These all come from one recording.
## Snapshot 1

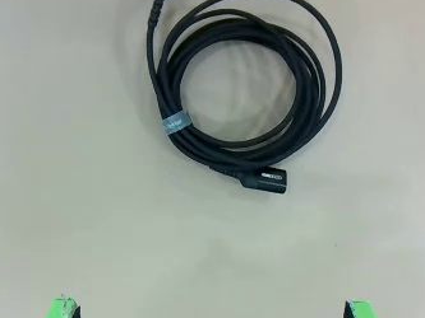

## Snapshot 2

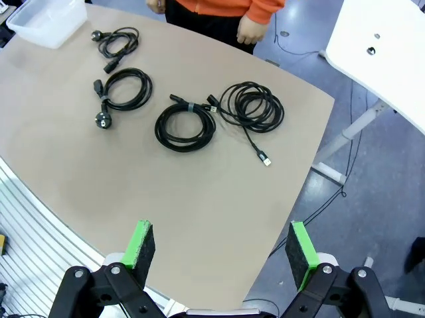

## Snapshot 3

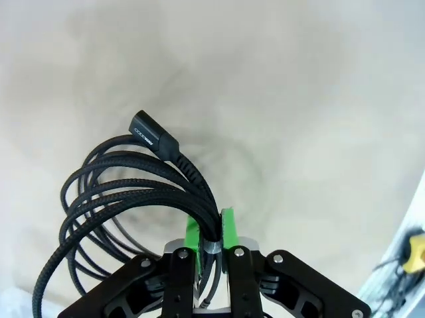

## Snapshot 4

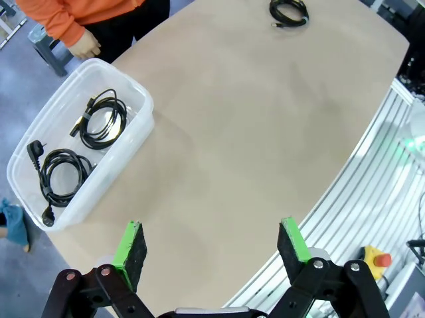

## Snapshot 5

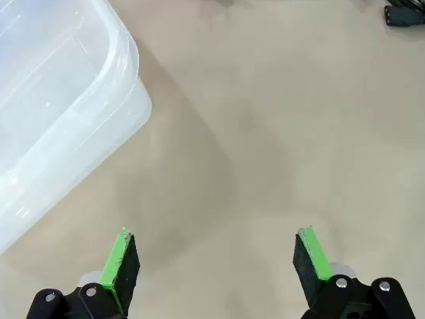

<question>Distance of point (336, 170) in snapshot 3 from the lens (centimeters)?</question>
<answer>19.9 cm.</answer>
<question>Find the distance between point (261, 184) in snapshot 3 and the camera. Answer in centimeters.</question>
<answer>20.3 cm.</answer>
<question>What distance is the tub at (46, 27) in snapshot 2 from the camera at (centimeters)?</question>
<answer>50.5 cm.</answer>
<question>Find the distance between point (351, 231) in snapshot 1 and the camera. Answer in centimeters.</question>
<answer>35.6 cm.</answer>
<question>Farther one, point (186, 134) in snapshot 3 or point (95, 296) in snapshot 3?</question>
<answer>Point (186, 134) in snapshot 3.</answer>
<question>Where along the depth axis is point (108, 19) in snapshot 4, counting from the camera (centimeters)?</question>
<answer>65.4 cm.</answer>
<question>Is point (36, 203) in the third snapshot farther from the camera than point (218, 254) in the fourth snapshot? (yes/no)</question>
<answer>No.</answer>
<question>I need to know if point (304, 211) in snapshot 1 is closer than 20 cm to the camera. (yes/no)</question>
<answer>No.</answer>
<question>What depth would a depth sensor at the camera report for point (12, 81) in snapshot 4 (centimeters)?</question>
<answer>167.0 cm.</answer>
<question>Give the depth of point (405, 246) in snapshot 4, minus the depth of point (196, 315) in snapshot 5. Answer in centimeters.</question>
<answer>32.3 cm.</answer>
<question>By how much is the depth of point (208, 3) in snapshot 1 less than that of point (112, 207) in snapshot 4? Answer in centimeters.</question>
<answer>19.6 cm.</answer>
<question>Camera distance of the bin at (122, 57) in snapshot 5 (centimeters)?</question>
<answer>15.3 cm.</answer>
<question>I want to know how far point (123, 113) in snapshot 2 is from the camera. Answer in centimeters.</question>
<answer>53.3 cm.</answer>
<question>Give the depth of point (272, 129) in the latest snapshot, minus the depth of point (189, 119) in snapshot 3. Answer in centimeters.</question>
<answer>6.1 cm.</answer>
